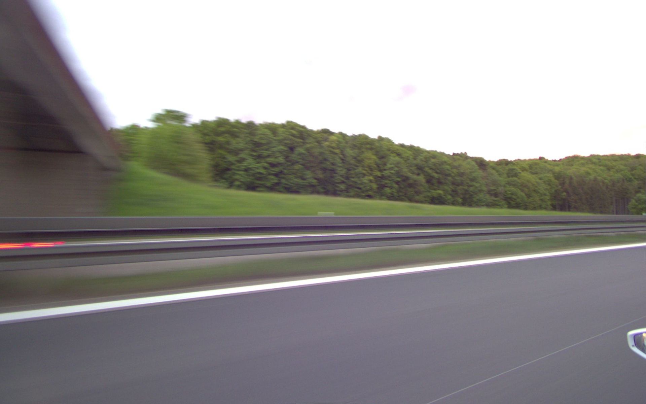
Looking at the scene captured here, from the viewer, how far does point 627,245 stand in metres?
13.2

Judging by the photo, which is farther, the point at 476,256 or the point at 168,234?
the point at 476,256

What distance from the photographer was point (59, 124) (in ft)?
48.2

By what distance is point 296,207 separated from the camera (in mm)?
26756

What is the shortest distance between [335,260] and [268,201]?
771 inches

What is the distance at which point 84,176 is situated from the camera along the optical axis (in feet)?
57.0

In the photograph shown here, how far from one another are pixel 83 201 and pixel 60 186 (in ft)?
3.87

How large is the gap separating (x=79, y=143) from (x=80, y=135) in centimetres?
259

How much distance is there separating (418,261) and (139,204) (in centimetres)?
1997

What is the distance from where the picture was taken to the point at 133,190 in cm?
2328

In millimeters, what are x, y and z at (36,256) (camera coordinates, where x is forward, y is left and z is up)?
(4791, 4172, -724)

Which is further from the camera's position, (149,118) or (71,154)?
(149,118)

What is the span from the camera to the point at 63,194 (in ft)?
55.4

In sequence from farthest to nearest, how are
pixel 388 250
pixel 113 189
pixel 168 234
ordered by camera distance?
pixel 113 189 > pixel 388 250 > pixel 168 234

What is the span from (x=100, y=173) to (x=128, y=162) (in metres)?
12.1

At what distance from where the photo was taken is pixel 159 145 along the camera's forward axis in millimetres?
35533

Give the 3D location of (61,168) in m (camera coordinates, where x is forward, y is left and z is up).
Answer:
(16.88, 13.46, 1.76)

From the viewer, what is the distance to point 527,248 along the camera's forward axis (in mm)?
11310

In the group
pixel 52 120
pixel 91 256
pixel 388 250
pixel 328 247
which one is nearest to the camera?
pixel 91 256

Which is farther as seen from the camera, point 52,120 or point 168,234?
point 52,120

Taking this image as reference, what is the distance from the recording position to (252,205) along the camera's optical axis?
25725 millimetres

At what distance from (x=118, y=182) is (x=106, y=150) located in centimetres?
424

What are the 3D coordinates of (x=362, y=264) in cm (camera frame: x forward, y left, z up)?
(794, -90, -138)
